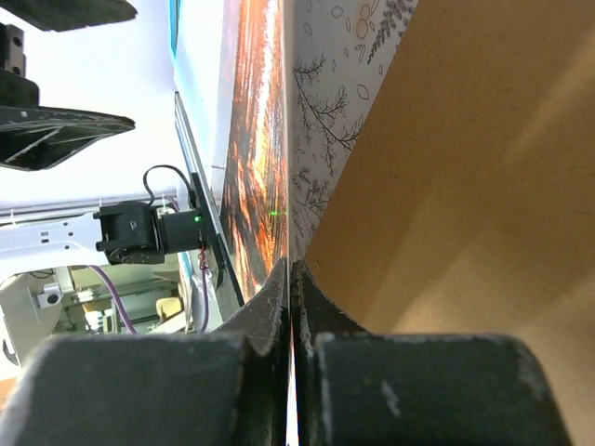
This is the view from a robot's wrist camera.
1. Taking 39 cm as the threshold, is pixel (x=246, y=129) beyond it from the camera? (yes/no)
No.
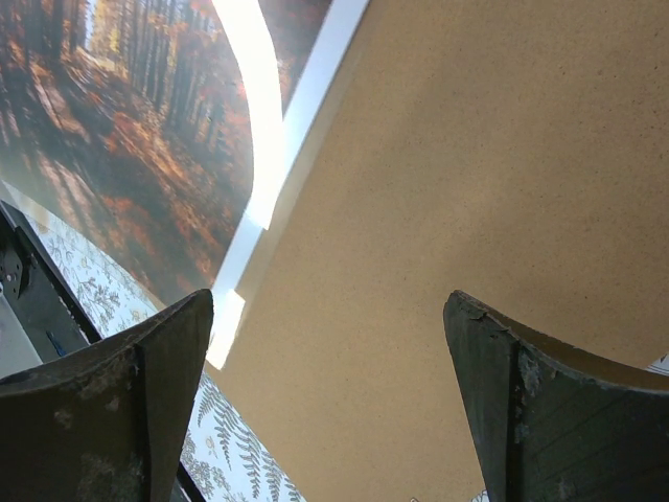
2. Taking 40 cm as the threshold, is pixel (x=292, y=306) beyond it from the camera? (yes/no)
No.
